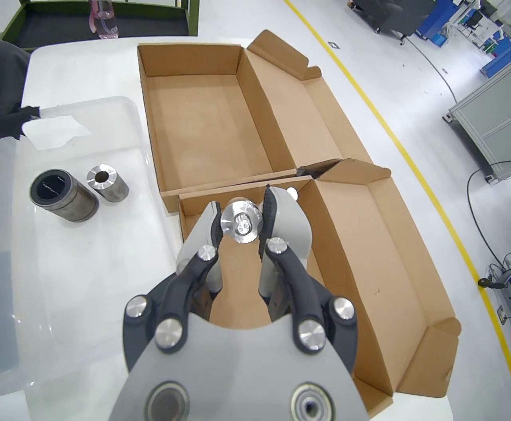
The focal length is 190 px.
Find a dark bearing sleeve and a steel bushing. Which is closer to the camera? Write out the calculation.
Dark bearing sleeve: pixel (64, 195), depth ≈ 22.1 cm
Steel bushing: pixel (108, 183), depth ≈ 25.9 cm
Comparison: 22.1 < 25.9
Closer to the camera: dark bearing sleeve
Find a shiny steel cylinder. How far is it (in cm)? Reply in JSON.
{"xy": [239, 228], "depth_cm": 11.5}
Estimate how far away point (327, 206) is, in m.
0.304
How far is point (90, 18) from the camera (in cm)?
62.6
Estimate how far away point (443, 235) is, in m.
1.307
